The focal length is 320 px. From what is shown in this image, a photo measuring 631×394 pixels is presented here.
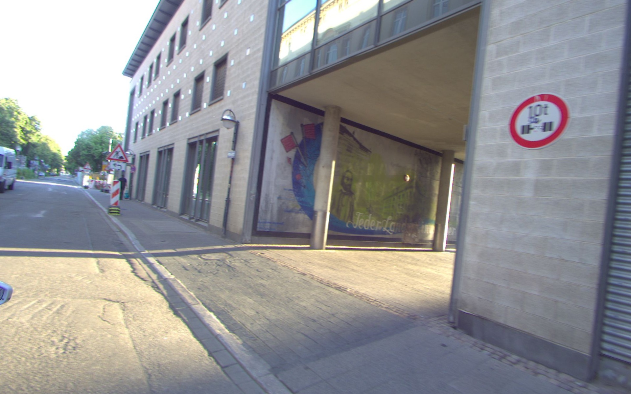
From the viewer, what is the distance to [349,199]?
11353 mm

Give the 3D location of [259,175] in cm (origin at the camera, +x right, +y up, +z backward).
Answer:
(-162, 83, -917)

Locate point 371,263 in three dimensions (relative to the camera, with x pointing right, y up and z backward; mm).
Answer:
(1447, -1486, -8636)

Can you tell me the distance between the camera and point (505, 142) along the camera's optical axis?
12.5 ft

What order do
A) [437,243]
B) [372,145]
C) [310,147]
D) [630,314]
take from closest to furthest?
[630,314] → [310,147] → [372,145] → [437,243]

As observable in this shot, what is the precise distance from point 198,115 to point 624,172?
1333cm

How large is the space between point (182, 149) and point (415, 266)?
1122 centimetres

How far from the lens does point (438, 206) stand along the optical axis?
14.1 metres

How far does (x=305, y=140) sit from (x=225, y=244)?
3.84m

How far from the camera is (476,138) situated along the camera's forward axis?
4.16 metres

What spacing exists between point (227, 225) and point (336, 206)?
361 cm

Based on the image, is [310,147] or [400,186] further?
[400,186]

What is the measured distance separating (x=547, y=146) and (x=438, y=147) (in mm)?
10766

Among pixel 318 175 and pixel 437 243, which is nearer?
pixel 318 175

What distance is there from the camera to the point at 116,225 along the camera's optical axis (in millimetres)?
11122

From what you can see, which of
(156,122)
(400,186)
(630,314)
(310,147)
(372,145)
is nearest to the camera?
(630,314)

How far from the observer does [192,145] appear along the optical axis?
560 inches

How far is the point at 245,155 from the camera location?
9.38 m

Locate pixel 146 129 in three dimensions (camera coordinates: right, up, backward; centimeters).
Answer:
(-1186, 508, -2250)

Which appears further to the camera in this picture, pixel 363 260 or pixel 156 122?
pixel 156 122

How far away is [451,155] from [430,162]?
90 cm

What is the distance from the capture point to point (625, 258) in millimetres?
3097

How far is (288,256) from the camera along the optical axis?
8.08m
